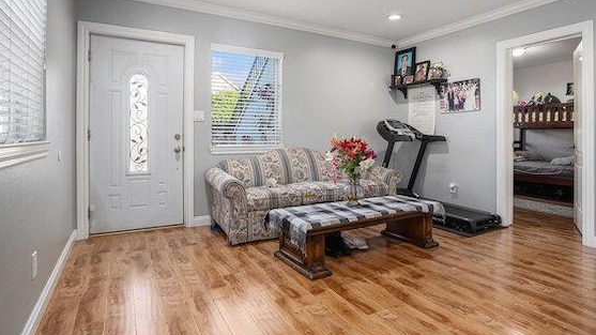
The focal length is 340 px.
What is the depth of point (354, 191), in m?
3.13
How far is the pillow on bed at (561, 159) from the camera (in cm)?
545.3
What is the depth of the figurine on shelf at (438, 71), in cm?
475.0
